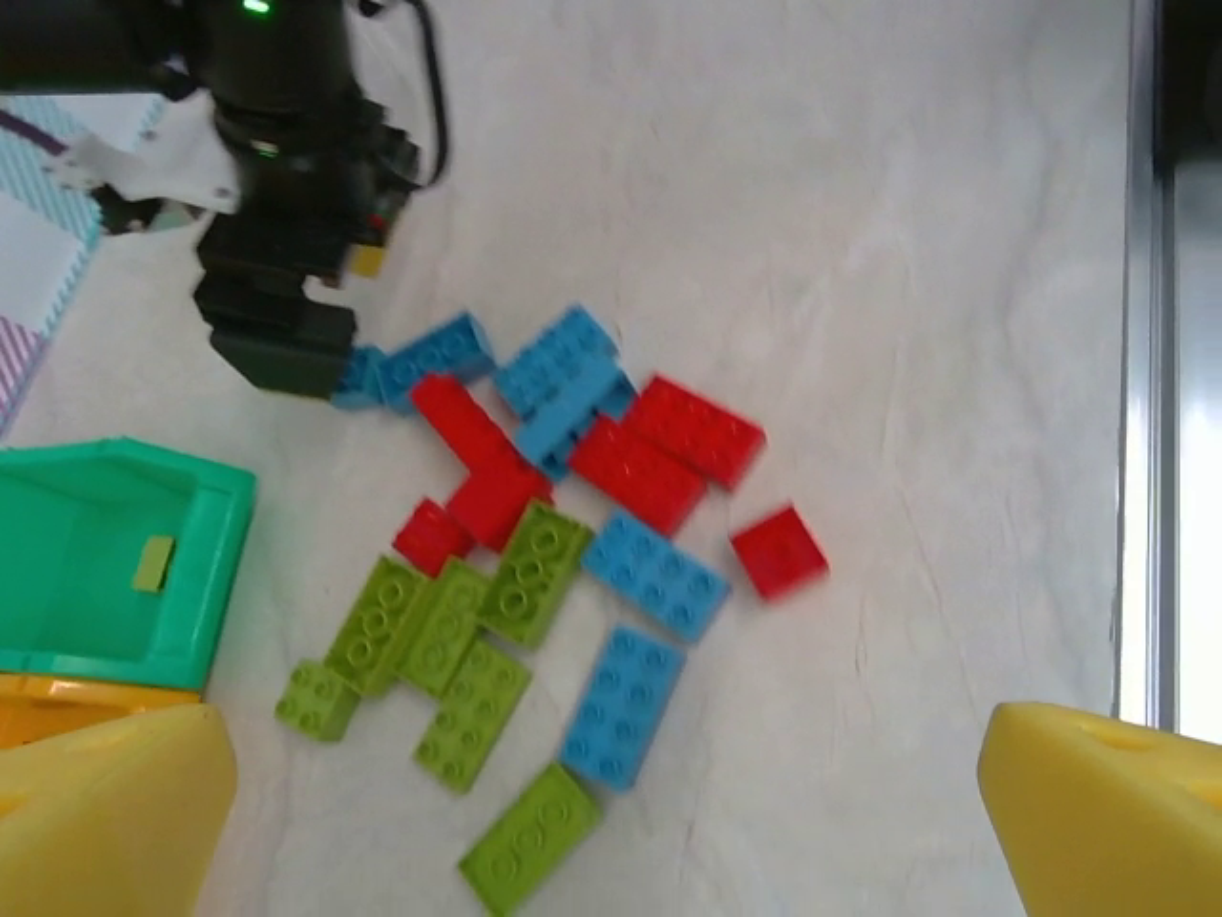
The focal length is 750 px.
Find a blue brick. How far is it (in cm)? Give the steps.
Position in the image: (455, 348)
Edges: (382, 393), (486, 337)
Size in the image = sqrt((486 - 382)^2 + (393 - 337)^2) = 118 px
True size ≈ 6.9 cm
Distance = focal length * true size / size in the image = 750 * 6.9 / 118 = 43.9 cm
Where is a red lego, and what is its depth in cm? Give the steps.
Position in the image: (778, 553)
Edges: (761, 520), (796, 585)
Size in the image = sqrt((796 - 761)^2 + (585 - 520)^2) = 74 px
True size ≈ 3.2 cm
Distance = focal length * true size / size in the image = 750 * 3.2 / 74 = 32.4 cm
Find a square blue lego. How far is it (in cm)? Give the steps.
Position in the image: (617, 721)
Edges: (591, 780), (650, 639)
Size in the image = sqrt((650 - 591)^2 + (780 - 639)^2) = 153 px
True size ≈ 6.4 cm
Distance = focal length * true size / size in the image = 750 * 6.4 / 153 = 31.4 cm
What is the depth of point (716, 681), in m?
0.331
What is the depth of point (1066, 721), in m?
0.081
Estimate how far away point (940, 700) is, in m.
0.301
